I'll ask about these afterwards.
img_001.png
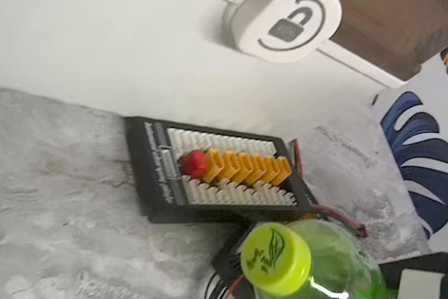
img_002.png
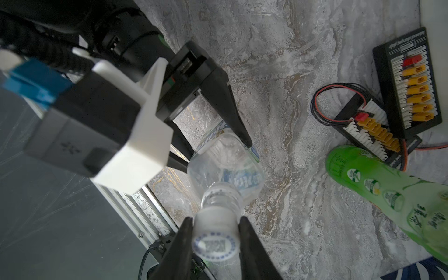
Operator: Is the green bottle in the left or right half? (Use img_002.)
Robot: right
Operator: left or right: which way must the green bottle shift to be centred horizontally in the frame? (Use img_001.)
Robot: left
